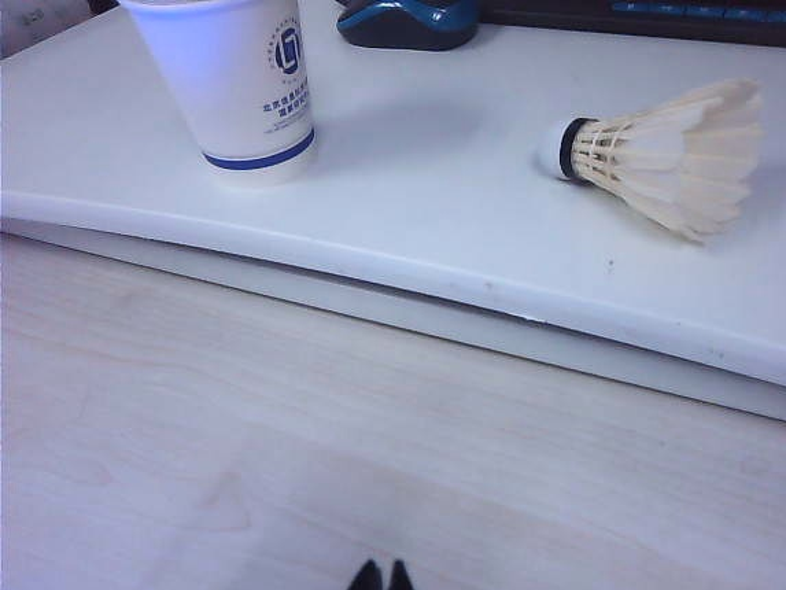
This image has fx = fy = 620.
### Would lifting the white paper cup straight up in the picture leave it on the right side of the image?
no

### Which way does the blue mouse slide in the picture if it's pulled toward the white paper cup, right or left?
left

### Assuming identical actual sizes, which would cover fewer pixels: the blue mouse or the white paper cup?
the blue mouse

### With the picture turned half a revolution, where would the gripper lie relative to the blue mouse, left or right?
left

